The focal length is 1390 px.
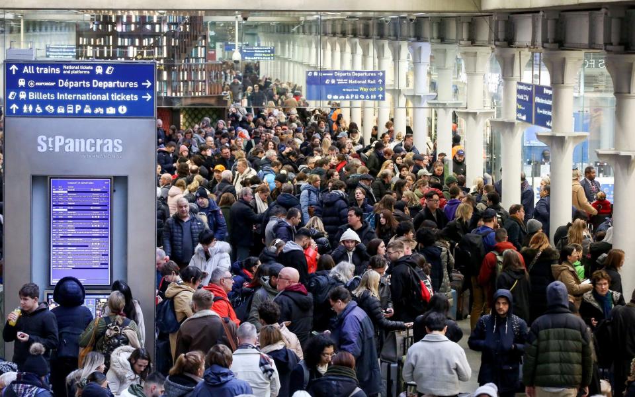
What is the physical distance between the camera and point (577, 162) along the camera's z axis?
25.3m

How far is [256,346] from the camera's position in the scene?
10.6 m

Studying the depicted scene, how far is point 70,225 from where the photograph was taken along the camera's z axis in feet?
38.2

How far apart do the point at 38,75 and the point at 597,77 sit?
586 inches

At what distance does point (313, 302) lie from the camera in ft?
40.4

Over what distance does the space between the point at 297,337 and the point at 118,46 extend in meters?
12.0

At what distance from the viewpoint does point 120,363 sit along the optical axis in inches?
394

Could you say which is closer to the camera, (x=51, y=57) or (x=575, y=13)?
(x=575, y=13)

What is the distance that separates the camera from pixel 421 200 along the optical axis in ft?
60.4

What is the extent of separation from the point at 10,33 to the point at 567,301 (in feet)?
44.7

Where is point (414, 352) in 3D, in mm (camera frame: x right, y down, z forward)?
(728, 1161, 10469)

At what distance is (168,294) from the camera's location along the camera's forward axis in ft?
38.7

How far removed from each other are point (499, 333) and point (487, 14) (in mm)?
11338

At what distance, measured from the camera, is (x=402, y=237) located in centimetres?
1388

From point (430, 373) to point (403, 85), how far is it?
15451mm

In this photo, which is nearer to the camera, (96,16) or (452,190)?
(452,190)

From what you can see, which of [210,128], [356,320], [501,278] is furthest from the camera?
[210,128]

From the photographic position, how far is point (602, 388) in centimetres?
1152

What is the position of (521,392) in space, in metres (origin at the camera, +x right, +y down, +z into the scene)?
(1.99, 1.89, 13.59)

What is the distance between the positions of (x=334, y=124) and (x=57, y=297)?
25.3 meters

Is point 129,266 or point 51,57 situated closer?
point 129,266

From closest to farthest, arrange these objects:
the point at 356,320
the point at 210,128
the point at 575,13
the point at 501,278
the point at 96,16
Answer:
the point at 356,320 < the point at 501,278 < the point at 575,13 < the point at 96,16 < the point at 210,128

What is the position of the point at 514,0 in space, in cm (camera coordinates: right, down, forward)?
(263, -264, 1859)
